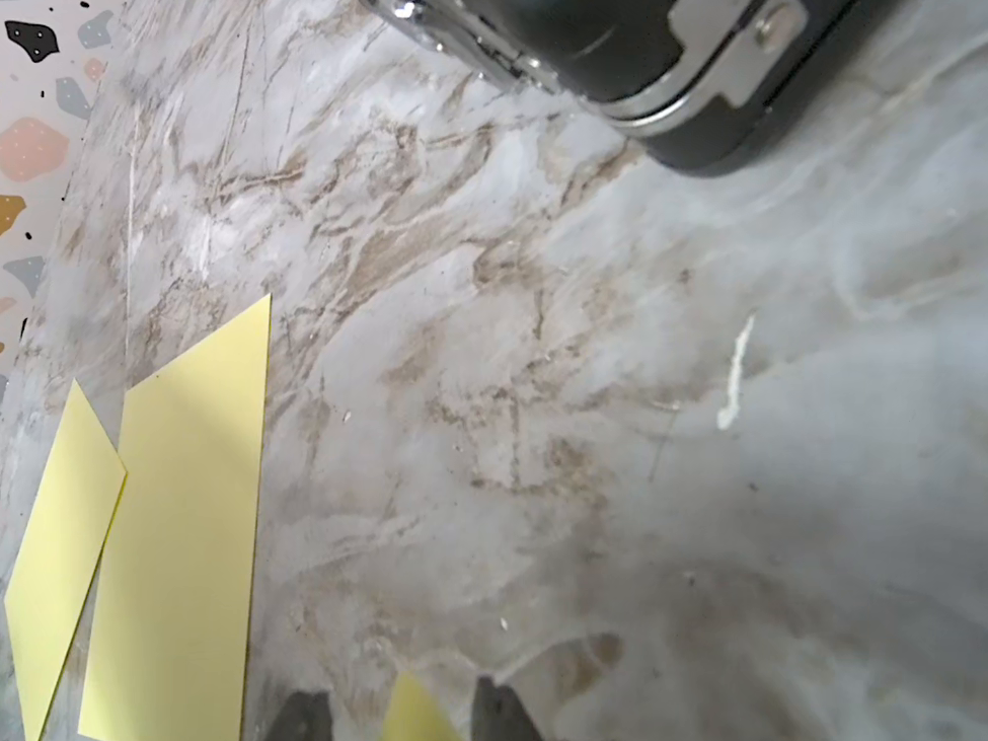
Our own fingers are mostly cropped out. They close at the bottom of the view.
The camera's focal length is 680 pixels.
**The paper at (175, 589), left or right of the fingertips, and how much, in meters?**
left by 0.087 m

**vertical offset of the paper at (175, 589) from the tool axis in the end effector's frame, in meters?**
down by 0.107 m

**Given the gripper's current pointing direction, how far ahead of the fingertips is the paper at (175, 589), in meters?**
0.127 m

